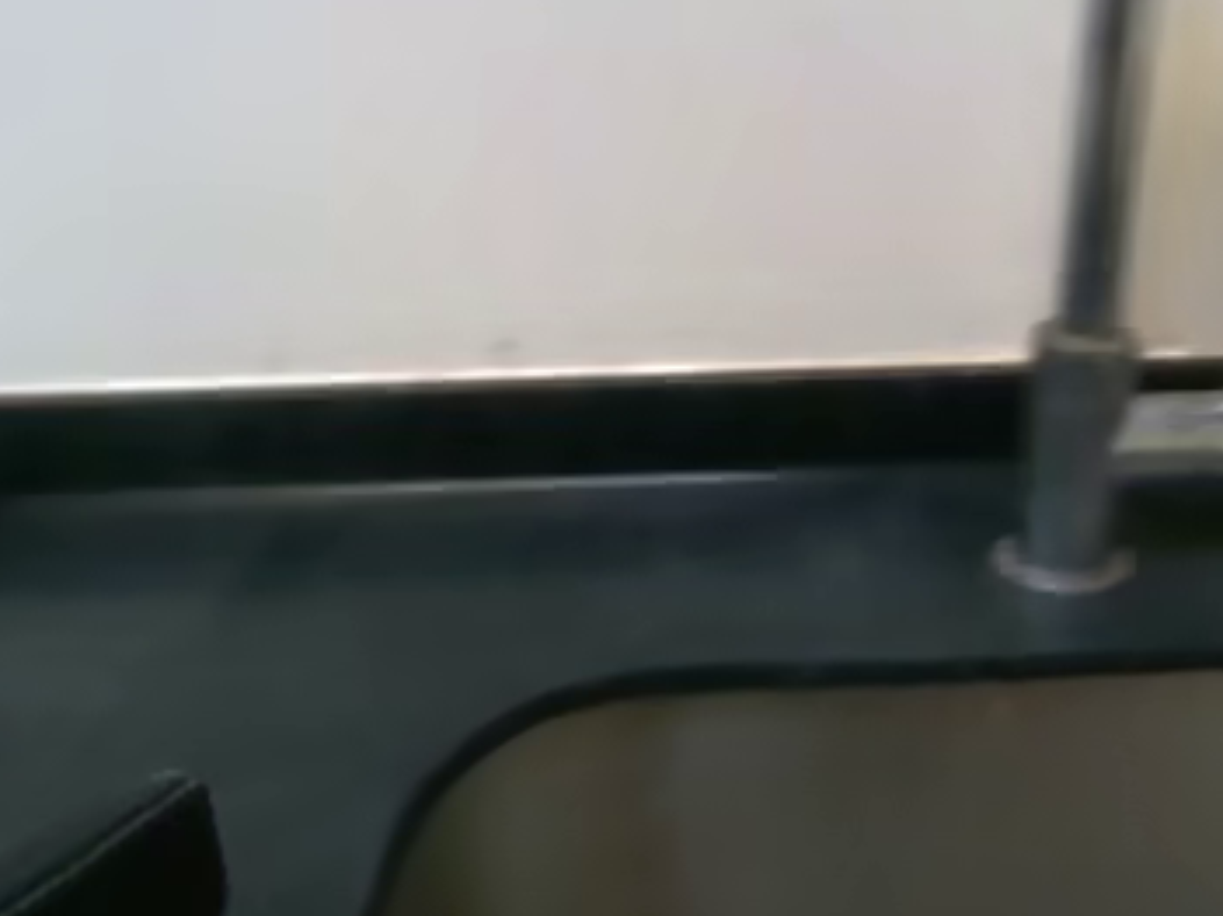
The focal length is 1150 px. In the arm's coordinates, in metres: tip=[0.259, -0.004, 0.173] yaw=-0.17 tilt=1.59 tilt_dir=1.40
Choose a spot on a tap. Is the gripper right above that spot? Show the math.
Tap: at (1088, 315)
Going straight down, the gripper lands: below the image
Error right in the image ≈ 0.102 m
Error up in the image ≈ 0.320 m
Image right, in the arm's axes = (cos(yaw), sin(yaw)) = (cos(-0.17), sin(-0.17)) = (0.986, -0.169)
Image up, in the arm's axes = (-sin(yaw), cos(yaw)) = (0.169, 0.986)
Move = error right × image right + error up × image up = 0.102 × (0.986, -0.169) + 0.320 × (0.169, 0.986) = (0.155, 0.298) m
Target = tip + move = (0.259, -0.004) + (0.155, 0.298) = (0.414, 0.294) m
Length of the move = √(0.155² + 0.298²) = 0.336 m
Lined up (within 0.02 m)? 0.336 ≥ 0.02, so no
